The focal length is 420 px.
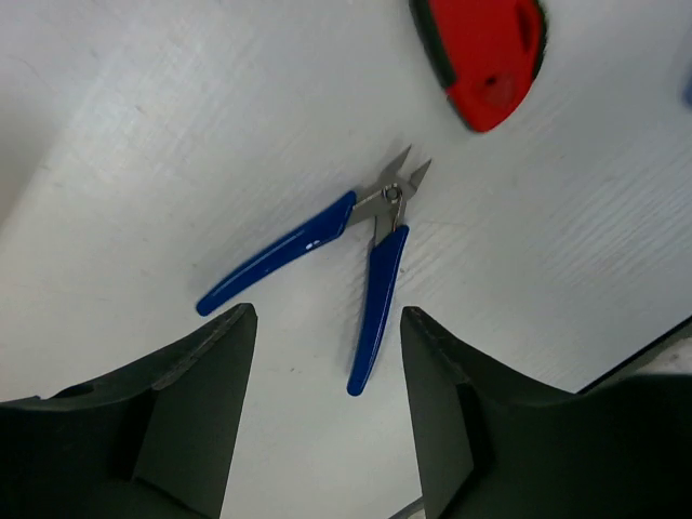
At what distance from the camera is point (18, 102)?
0.554 ft

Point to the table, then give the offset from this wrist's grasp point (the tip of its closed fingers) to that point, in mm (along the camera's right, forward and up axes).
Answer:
[130, 131], offset (-82, 24, 73)

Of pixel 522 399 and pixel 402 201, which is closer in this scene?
pixel 522 399

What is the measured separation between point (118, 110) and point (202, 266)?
0.074m

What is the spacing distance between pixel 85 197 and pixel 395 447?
0.206 m

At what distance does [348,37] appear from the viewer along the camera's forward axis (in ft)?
0.518

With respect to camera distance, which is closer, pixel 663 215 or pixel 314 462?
pixel 663 215

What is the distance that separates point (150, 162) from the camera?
178 millimetres

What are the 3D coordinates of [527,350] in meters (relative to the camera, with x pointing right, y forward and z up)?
(0.095, 0.215, -0.043)

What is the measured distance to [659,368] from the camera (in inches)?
8.55

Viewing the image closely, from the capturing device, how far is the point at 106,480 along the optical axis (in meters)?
0.062

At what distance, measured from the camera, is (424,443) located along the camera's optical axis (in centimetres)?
10.8

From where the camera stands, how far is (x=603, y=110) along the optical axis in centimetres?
16.7

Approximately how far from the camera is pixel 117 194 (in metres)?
0.184

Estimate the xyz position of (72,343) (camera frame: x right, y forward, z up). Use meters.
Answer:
(-0.140, 0.218, -0.040)

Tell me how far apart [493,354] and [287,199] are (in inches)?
5.11

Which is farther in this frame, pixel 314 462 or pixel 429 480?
pixel 314 462

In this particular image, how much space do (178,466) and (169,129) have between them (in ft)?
0.450
